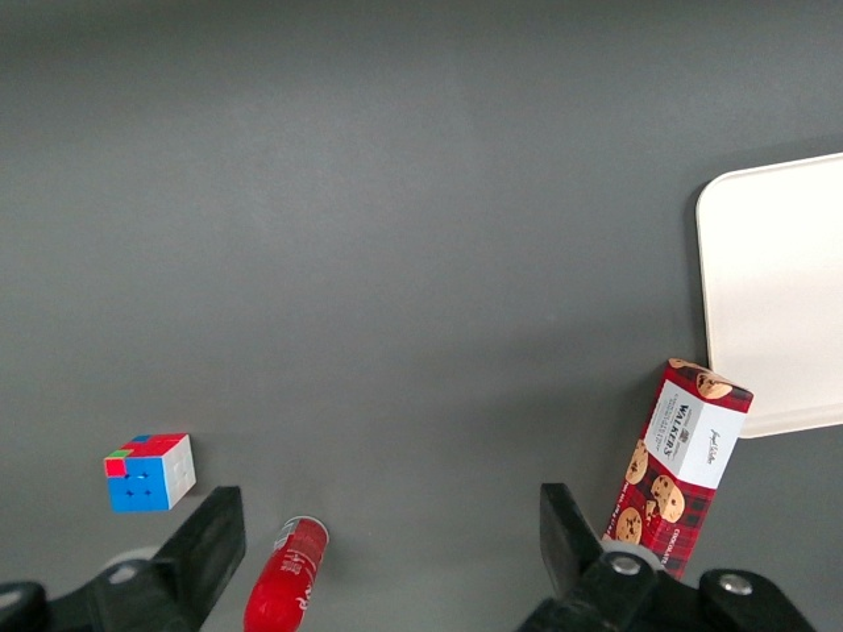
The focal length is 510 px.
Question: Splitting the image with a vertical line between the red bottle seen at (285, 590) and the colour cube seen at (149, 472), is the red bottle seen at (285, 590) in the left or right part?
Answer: Right

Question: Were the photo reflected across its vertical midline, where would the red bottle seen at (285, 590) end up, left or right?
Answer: Right

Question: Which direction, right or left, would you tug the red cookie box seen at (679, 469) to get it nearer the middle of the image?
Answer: Left

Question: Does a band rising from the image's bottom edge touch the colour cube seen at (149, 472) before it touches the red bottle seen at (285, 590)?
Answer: No

